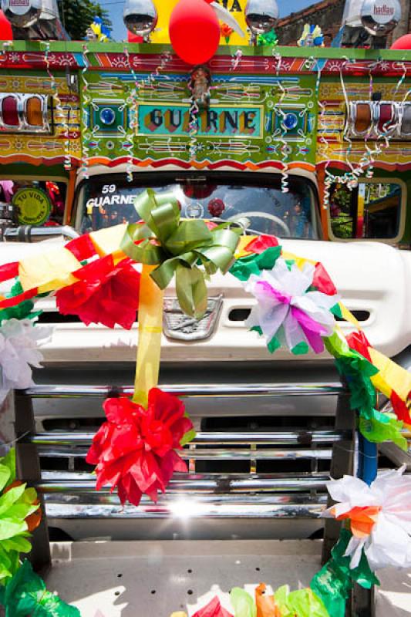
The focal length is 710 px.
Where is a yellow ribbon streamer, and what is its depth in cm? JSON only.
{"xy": [148, 337], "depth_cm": 206.5}
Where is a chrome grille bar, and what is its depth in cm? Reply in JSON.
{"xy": [193, 389], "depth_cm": 230.6}
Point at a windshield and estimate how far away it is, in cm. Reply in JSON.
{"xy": [206, 202], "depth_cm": 409.8}
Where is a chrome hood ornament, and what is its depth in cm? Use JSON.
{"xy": [190, 324], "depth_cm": 259.8}
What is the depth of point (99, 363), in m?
2.676
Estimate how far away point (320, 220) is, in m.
4.367
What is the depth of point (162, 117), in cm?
419.2
